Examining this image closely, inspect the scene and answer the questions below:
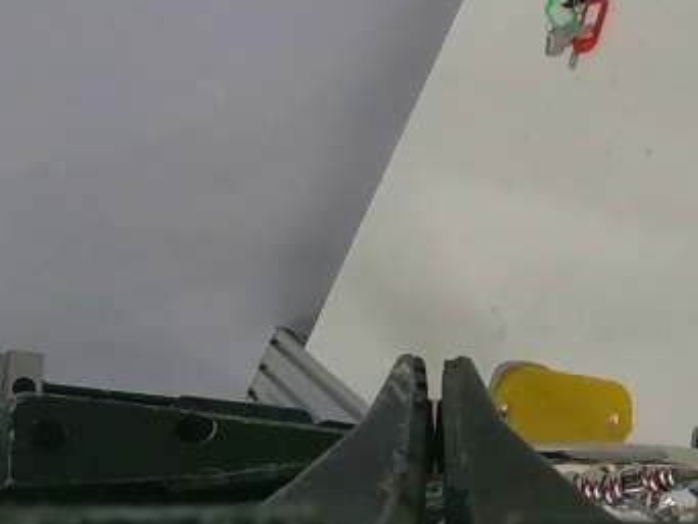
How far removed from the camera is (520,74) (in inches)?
26.27

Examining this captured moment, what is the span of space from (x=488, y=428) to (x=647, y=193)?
18.20 inches

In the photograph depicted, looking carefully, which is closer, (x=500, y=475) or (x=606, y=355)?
(x=500, y=475)

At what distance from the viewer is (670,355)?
471mm

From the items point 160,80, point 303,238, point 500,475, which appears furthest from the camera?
point 303,238

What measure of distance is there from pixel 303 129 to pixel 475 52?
0.185 metres

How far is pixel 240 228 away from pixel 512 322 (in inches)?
12.57

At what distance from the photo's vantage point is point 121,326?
30.32 inches

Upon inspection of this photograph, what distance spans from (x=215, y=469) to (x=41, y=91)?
1.840ft

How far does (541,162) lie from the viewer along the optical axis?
614mm

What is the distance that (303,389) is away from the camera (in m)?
0.776

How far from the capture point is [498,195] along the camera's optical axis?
64.1 cm

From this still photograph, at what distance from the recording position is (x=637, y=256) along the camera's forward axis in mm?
512

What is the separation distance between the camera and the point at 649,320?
490 mm

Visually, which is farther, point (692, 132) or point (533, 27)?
point (533, 27)

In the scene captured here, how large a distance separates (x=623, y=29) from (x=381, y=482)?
22.70 inches

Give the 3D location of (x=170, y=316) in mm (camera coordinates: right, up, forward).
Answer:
(-169, -53, 791)

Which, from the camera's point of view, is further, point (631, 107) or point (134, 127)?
point (134, 127)

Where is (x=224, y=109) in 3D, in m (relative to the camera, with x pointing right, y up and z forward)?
(-0.112, 0.140, 0.753)

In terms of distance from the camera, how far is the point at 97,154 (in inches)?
28.05

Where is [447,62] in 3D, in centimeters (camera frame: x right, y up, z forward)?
(9.5, 19.0, 75.8)

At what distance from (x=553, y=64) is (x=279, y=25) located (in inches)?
10.35

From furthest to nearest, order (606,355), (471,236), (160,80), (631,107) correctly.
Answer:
(160,80)
(471,236)
(631,107)
(606,355)
